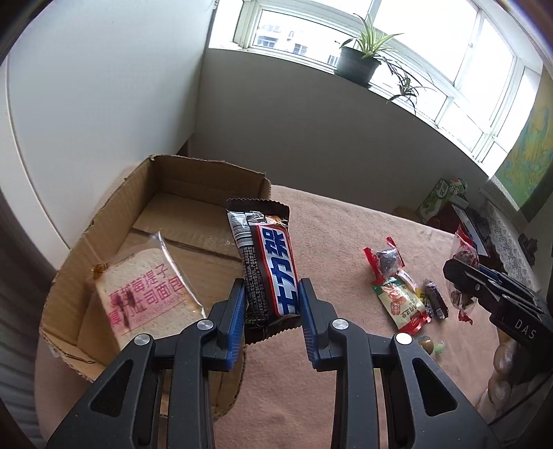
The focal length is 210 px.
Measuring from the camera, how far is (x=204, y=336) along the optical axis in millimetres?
70

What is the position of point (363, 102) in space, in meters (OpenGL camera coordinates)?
(0.313, 0.438, -0.592)

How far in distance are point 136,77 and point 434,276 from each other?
0.653 metres

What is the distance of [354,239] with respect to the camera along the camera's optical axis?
0.317 meters

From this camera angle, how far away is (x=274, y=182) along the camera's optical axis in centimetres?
85.8

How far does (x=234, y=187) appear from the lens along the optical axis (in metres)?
0.271

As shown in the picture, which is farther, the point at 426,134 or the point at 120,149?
the point at 426,134

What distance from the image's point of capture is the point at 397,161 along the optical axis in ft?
2.462

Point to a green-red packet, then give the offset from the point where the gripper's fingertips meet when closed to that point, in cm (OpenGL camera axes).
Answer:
(401, 304), offset (17.6, -6.8, -10.8)

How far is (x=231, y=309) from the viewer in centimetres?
8.8

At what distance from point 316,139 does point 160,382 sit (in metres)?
0.786

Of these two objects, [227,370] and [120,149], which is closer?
[227,370]

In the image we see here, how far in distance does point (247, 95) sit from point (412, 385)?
75.1 cm

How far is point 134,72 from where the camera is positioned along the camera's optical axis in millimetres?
227

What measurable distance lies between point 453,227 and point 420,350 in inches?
39.21

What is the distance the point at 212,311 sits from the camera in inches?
3.44

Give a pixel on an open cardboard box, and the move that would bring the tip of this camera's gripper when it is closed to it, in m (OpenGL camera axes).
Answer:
[104, 221], offset (-0.178, 0.043, -0.042)

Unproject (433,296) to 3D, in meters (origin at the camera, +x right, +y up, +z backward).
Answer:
(0.258, -0.108, -0.255)

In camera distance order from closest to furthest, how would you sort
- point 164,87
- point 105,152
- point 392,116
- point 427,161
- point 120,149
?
point 105,152, point 120,149, point 164,87, point 392,116, point 427,161
